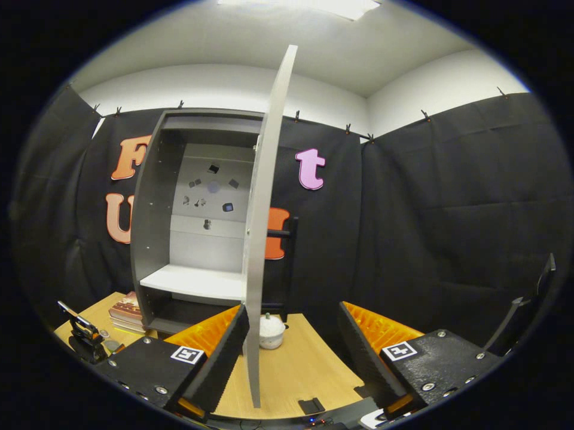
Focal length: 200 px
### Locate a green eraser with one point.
green eraser not found

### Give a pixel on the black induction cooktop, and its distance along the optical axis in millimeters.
not in this picture

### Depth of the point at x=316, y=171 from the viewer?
1124 millimetres

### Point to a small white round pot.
x=271, y=331

